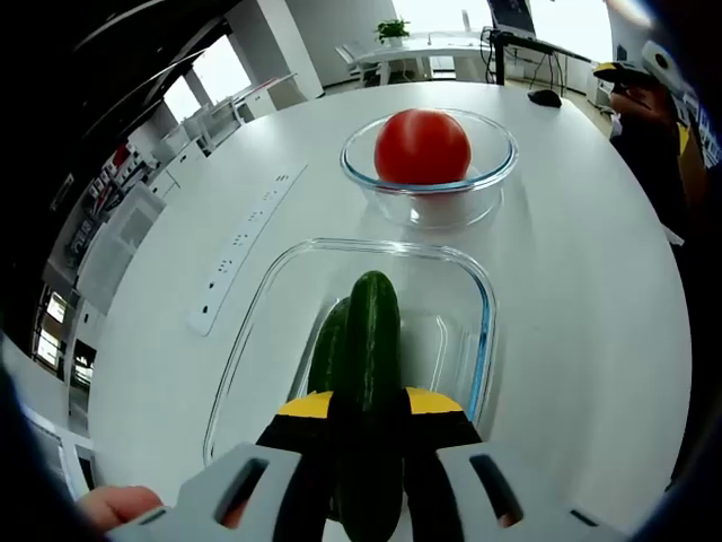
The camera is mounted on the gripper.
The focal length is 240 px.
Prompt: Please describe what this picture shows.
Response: A gripper with yellow-marked tips holds a dark green cucumber over a clear rectangular container on a white table, with a tomato in a round bowl and a power strip nearby in an office-like room.

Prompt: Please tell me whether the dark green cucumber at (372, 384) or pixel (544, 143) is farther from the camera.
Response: pixel (544, 143)

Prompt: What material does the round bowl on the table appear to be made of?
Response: Clear glass

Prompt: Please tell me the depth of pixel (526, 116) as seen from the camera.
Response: 30.4 centimeters

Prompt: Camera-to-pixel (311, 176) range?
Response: 32.9 centimeters

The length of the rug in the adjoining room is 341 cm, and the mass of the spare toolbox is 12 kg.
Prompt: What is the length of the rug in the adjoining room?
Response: 341 cm

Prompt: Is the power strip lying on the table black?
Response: No, it is white.

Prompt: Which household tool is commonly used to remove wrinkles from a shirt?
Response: A clothes iron

